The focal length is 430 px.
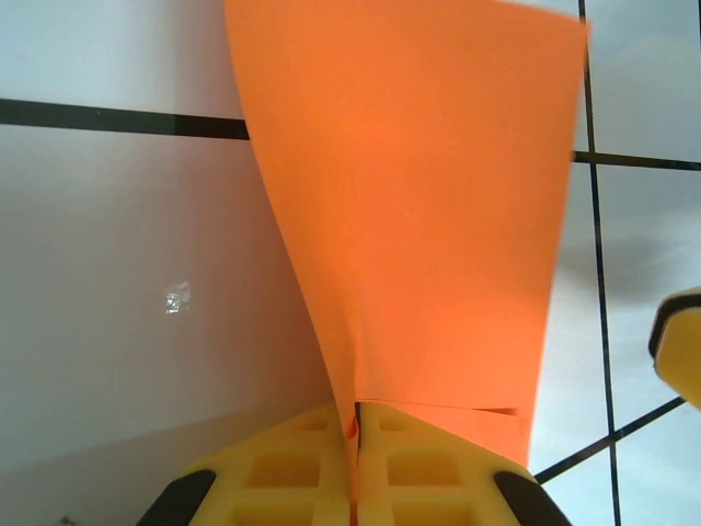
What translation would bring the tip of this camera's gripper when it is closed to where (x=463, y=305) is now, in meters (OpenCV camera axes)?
(0.029, -0.024, 0.021)

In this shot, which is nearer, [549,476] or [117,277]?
[117,277]

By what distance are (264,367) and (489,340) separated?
6.5 cm

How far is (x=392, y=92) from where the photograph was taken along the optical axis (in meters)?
0.104

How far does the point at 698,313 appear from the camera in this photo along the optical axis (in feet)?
0.271

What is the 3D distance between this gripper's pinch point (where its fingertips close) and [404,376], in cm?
1.8

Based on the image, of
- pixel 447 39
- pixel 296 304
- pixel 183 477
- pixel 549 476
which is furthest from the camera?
pixel 549 476

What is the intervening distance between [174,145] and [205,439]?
0.055m

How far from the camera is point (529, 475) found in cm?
6.4

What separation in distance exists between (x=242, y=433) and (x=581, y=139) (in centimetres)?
14.1

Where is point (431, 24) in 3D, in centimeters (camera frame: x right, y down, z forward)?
(2.1, -6.2, 11.0)

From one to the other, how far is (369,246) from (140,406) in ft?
0.186

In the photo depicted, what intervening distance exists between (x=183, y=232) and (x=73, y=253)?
0.018 meters

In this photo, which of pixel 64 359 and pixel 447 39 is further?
pixel 447 39

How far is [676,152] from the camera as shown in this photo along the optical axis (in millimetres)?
185

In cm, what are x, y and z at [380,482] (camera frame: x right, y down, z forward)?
(0.5, 3.1, 6.2)

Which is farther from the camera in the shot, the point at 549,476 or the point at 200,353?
the point at 549,476

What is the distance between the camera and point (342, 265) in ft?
0.320

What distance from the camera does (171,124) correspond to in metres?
0.079

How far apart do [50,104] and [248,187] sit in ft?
0.114

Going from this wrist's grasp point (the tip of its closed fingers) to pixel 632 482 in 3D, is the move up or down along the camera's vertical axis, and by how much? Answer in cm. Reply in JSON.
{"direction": "down", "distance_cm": 4.7}

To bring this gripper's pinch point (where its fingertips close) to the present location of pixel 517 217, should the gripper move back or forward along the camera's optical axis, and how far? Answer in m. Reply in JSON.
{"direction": "forward", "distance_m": 0.032}

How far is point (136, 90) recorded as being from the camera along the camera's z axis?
0.076 m

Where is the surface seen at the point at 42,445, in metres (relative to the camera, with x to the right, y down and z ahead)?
(-0.049, 0.029, 0.068)

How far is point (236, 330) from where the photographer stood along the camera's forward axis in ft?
0.278

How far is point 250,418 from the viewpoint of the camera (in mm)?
86

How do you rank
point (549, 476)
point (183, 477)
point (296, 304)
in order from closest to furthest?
point (183, 477)
point (296, 304)
point (549, 476)
